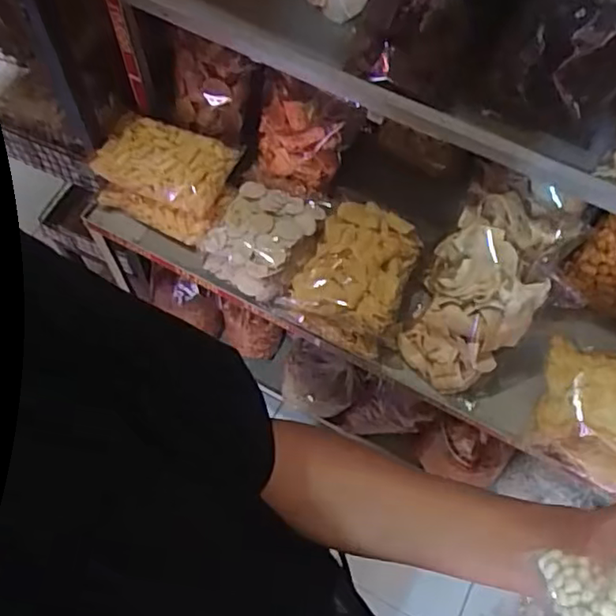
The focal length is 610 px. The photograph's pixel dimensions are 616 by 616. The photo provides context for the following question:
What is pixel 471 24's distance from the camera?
72.9cm

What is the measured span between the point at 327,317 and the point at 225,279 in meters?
0.189

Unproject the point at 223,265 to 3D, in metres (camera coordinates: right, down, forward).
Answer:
(-0.139, -0.070, 1.011)

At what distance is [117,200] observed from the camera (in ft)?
3.523

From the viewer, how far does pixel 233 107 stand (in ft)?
3.278

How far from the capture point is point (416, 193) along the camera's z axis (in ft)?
3.725

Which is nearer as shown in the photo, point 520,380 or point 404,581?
point 520,380

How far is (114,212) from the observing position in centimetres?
108.7

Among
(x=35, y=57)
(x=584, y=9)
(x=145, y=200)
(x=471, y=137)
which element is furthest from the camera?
(x=145, y=200)

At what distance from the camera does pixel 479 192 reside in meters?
0.913

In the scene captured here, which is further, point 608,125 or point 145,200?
point 145,200

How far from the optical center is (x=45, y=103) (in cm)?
103.3

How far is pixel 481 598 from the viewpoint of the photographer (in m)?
1.352

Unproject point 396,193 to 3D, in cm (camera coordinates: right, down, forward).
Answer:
(16.4, -21.4, 114.6)

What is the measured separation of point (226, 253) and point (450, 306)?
367 mm

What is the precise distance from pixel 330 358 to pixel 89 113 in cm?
60.1

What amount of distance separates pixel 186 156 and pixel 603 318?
74.5 cm

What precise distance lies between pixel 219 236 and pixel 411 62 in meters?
0.401

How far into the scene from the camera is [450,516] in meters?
0.402

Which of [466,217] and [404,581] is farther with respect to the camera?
[404,581]

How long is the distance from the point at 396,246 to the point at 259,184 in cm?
26.1

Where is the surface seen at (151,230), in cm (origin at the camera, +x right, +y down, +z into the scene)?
(-27.3, -13.6, 107.1)

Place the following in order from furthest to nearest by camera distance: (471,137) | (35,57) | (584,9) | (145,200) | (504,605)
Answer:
1. (504,605)
2. (145,200)
3. (35,57)
4. (471,137)
5. (584,9)
